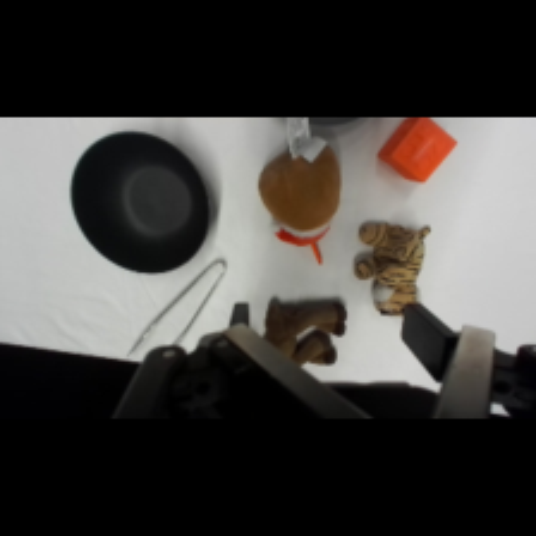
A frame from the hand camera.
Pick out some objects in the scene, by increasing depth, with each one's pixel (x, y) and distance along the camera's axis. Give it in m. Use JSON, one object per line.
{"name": "brown plush toy with red scarf", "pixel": [300, 192], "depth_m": 0.330}
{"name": "orange cube", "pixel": [417, 149], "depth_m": 0.334}
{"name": "tiger plush toy", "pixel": [396, 262], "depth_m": 0.383}
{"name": "black bowl", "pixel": [139, 202], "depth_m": 0.417}
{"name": "brown plush toy", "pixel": [283, 321], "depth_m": 0.434}

